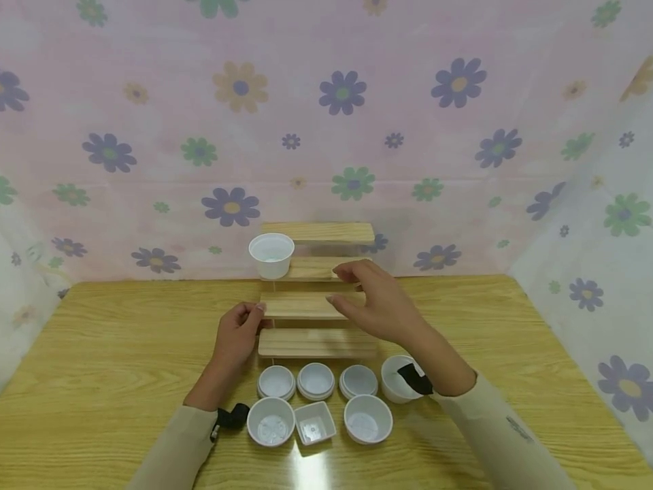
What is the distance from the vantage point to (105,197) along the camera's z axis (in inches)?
20.14

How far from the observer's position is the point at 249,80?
406 millimetres

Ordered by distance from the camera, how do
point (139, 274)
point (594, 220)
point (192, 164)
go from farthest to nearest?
1. point (139, 274)
2. point (594, 220)
3. point (192, 164)

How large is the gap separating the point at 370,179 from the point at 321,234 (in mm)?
137

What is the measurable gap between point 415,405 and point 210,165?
56.7cm

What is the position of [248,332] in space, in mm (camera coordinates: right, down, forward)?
(-123, 155, 507)

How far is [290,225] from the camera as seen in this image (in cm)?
59.2

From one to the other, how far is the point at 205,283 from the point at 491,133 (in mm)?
620

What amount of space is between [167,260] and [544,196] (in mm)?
732

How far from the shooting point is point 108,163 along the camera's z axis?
1.527 feet

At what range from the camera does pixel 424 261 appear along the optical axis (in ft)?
2.37

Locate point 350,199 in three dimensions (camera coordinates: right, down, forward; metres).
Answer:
(0.040, -0.088, 0.569)

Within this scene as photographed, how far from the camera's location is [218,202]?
0.54 meters

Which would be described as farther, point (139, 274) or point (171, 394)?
point (139, 274)

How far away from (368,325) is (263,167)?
11.94 inches

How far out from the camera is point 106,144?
1.453ft

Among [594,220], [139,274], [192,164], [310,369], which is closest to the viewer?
[192,164]

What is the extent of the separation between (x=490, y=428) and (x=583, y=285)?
381mm

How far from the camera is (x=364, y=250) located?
67.2 cm

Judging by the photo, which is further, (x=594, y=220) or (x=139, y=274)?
(x=139, y=274)

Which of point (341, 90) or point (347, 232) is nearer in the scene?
point (341, 90)

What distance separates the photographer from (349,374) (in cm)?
53.2

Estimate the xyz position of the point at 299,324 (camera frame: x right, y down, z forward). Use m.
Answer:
(-0.047, 0.152, 0.559)
